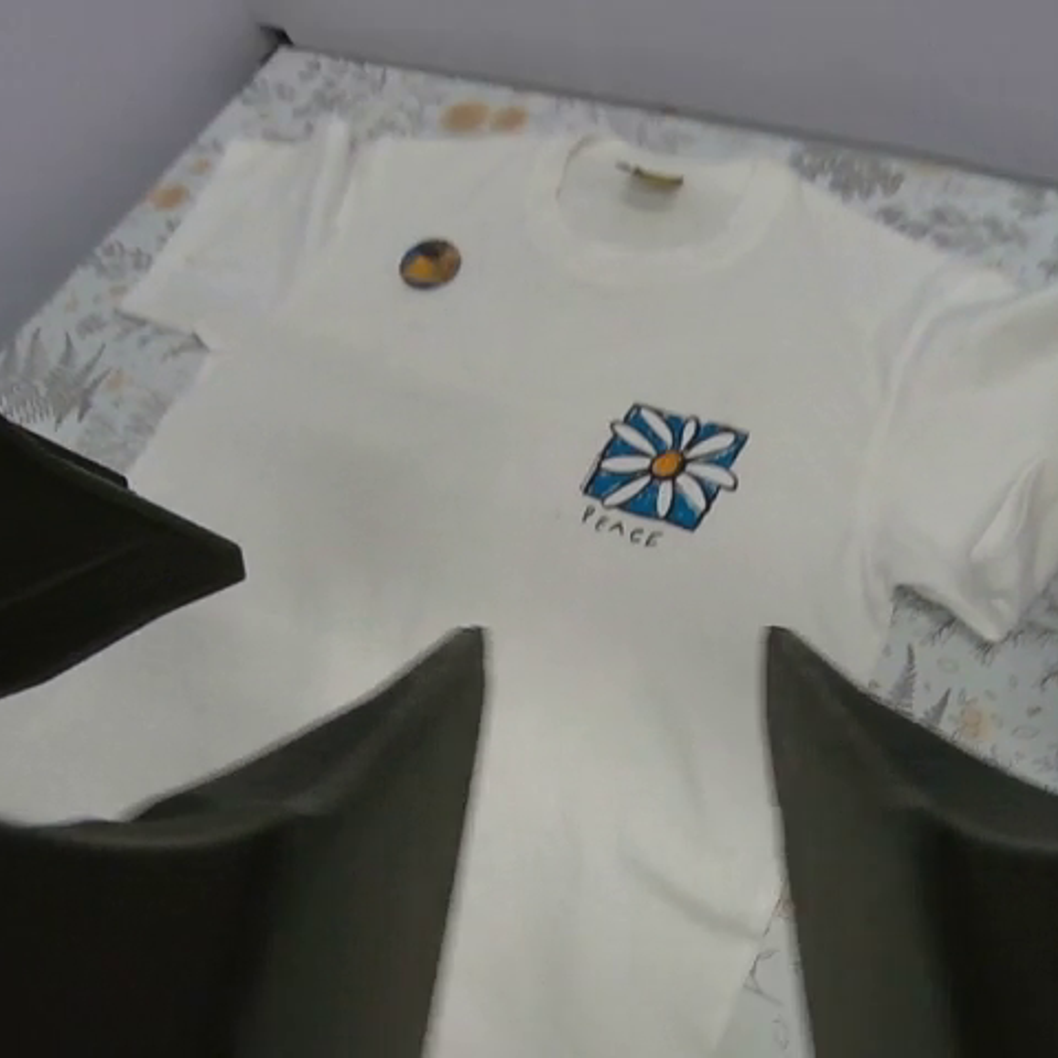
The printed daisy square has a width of 81 mm.
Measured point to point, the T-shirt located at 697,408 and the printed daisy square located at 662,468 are 45 mm apart.
